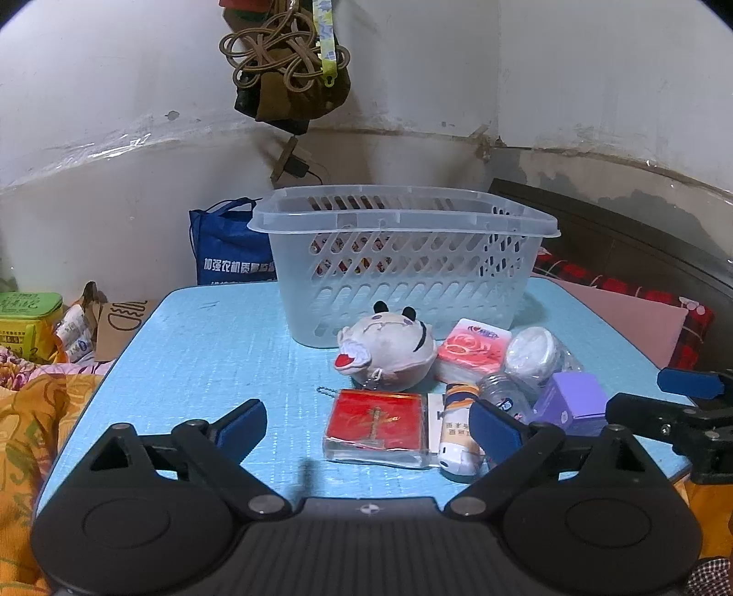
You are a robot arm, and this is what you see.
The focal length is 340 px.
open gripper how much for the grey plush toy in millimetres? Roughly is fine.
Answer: 74 mm.
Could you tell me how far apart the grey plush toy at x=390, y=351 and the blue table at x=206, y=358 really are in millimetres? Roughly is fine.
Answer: 182 mm.
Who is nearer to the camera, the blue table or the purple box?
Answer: The purple box.
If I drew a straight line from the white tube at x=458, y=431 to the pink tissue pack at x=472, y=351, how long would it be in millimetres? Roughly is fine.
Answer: 93 mm.
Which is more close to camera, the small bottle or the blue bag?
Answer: The small bottle.
